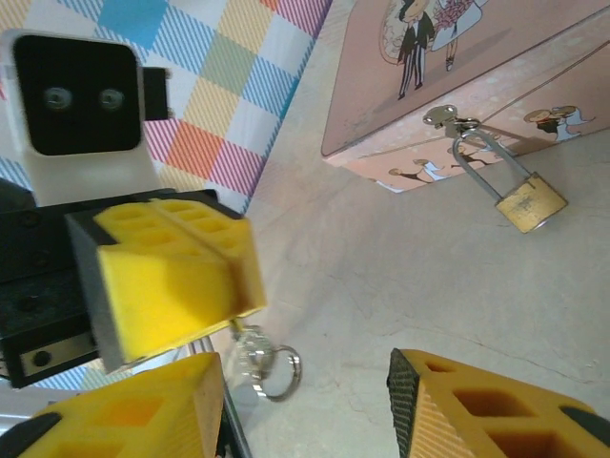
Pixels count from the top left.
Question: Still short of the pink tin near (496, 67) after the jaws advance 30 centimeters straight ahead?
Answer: no

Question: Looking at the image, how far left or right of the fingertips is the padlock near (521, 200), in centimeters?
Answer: right: 13.1 centimeters

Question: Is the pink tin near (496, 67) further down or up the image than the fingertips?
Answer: up

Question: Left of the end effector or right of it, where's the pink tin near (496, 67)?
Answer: right

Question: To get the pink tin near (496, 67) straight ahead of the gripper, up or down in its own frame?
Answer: up

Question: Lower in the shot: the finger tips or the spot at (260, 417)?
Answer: the spot at (260, 417)

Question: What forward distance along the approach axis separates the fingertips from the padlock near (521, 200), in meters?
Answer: ~0.141 meters

